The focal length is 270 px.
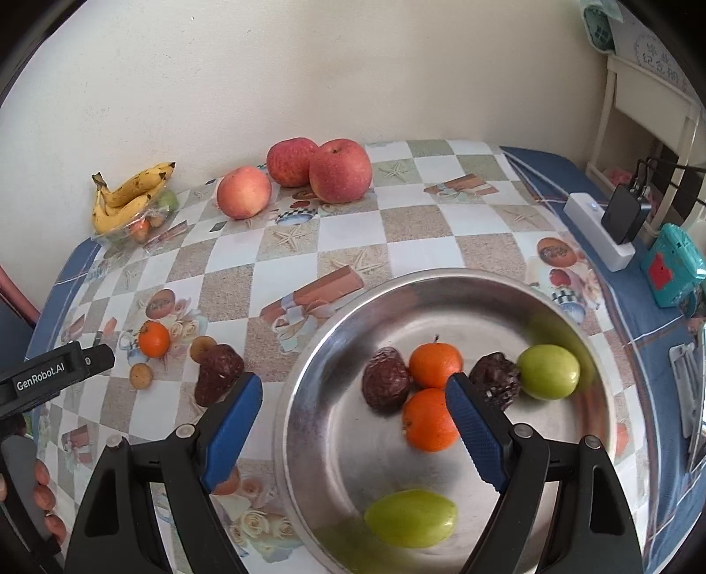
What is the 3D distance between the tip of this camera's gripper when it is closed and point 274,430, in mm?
64

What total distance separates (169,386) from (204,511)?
0.215m

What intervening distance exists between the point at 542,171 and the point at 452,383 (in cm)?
42.7

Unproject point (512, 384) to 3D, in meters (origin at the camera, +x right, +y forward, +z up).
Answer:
(0.100, 0.142, -0.051)

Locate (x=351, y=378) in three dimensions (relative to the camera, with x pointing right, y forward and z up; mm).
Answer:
(0, 187, -53)

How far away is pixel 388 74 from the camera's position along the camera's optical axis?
29.7cm

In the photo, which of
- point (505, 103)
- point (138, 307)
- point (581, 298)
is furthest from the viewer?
point (505, 103)

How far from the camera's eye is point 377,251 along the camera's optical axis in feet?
0.805

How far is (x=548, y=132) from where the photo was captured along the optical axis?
335 mm

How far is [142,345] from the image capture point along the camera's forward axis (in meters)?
0.203

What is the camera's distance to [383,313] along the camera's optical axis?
19.5cm

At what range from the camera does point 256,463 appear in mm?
162

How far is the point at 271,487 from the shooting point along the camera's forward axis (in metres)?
0.151

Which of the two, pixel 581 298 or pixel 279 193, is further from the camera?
pixel 279 193

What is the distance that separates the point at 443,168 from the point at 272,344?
0.317 metres

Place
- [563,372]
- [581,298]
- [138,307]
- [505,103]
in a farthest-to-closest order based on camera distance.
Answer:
[505,103] > [138,307] > [581,298] > [563,372]

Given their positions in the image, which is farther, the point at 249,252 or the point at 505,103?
the point at 505,103

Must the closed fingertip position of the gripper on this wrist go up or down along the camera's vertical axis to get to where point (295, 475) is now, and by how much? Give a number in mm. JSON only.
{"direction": "down", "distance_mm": 64}

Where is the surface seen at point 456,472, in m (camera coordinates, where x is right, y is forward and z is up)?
(0.069, 0.144, -0.111)

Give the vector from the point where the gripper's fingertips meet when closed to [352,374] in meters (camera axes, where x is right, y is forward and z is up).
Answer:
(-0.001, 0.059, -0.014)

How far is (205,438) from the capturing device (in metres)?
0.067

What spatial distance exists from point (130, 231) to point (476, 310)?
0.485 metres

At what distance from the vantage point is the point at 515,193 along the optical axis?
0.959 feet

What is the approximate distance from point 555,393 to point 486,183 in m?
0.285

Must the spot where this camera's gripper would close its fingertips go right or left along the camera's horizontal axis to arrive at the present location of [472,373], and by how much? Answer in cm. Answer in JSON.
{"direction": "right", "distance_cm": 7.5}

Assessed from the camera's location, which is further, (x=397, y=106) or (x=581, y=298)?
(x=397, y=106)

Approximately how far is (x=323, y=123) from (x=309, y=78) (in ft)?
0.269
